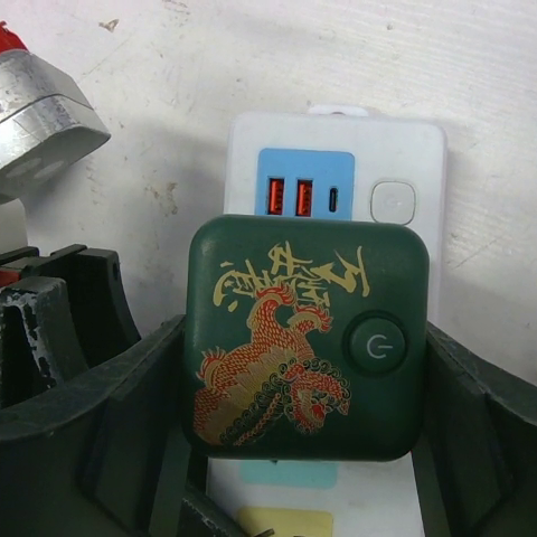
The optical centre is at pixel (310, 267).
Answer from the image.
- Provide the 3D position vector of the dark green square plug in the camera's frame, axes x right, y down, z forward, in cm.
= [-0.1, 0.7, 10.8]
